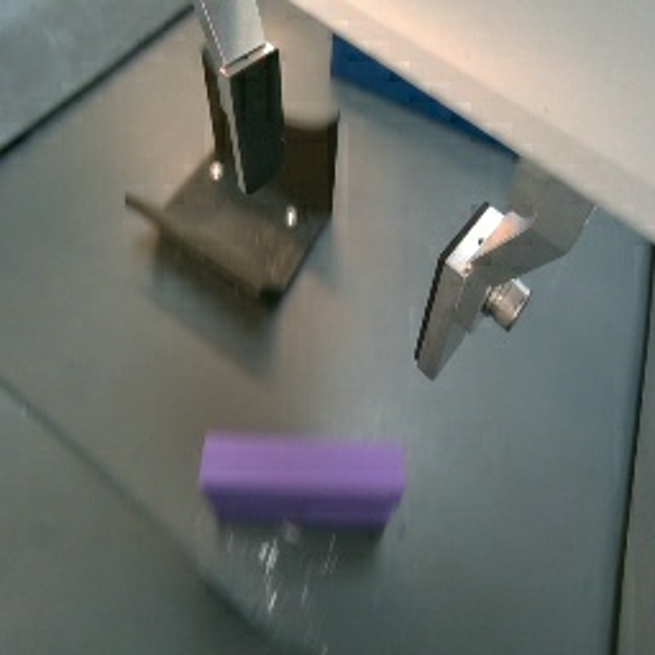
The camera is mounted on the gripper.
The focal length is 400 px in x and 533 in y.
<question>Where in the image can you see the dark fixture? If it isn't there, say "None".</question>
<answer><244, 218></answer>
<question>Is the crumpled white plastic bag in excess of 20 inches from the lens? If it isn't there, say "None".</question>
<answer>None</answer>
